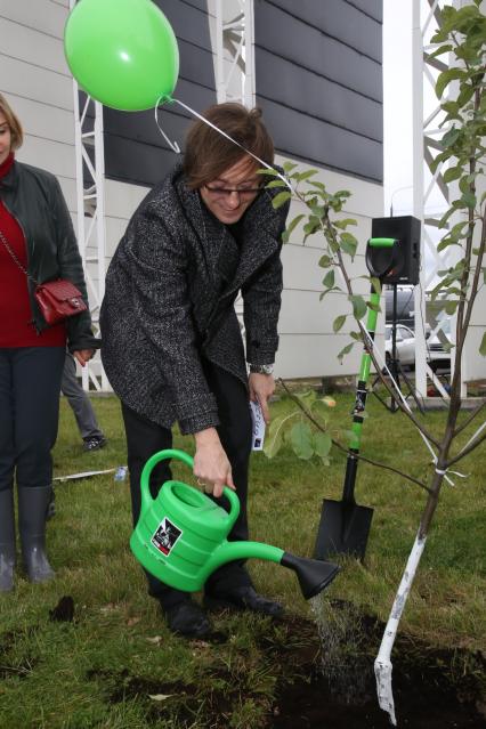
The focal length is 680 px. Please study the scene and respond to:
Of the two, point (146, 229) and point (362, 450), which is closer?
point (146, 229)

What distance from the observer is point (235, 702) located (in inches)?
61.9

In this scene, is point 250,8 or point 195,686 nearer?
point 195,686

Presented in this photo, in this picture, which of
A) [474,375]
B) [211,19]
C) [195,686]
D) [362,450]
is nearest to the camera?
[195,686]

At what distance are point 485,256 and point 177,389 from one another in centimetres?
540

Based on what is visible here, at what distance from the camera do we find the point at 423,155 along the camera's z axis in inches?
262

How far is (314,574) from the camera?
1.48 metres

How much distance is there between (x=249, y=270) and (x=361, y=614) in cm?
99

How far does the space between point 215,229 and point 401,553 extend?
1.52 m

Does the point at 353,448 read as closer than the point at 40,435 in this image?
No

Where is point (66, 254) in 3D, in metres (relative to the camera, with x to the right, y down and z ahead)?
(-0.64, -0.40, 2.49)

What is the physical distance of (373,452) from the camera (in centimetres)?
462

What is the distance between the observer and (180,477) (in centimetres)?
376

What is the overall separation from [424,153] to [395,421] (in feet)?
9.46

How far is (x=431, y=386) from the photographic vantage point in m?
8.02

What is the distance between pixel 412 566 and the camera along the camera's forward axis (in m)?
1.49

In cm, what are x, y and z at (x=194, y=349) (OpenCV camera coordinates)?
(-12, -4, 176)

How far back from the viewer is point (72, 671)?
1724 mm

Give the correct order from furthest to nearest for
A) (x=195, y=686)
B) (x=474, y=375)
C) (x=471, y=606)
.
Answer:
(x=474, y=375) > (x=471, y=606) > (x=195, y=686)

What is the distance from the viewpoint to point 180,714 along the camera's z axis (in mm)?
1543

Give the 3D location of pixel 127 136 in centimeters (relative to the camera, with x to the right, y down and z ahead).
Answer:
(-150, -296, 889)

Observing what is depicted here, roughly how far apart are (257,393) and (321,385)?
8141 millimetres

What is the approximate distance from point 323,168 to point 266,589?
804 centimetres
